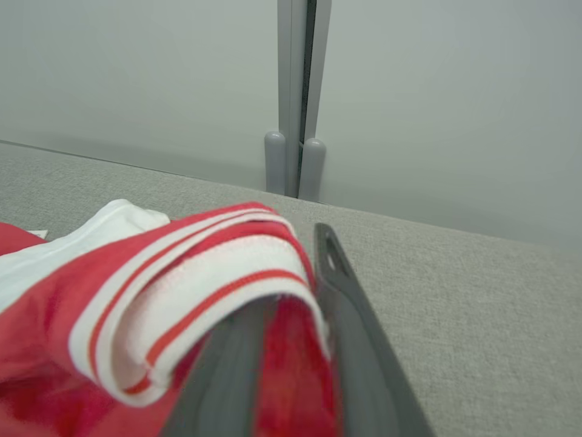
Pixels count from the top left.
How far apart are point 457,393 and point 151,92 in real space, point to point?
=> The distance is about 22.0 inches.
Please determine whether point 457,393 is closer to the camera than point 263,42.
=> Yes
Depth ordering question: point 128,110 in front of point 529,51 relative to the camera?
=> No
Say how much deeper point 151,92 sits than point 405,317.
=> I'd say 11.6 inches.
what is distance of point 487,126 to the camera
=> The camera is 15.6 inches from point 487,126.
